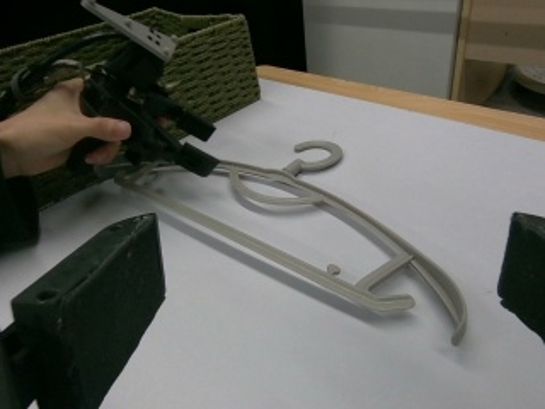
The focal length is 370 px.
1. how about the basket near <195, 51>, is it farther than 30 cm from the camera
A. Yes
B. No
A.
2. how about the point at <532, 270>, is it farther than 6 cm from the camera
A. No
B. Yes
B.
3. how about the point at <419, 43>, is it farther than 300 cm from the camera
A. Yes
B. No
B.
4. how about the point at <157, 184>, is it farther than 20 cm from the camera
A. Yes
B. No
A.
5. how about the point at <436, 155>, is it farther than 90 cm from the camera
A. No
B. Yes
A.
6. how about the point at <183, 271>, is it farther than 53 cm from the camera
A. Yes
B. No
B.
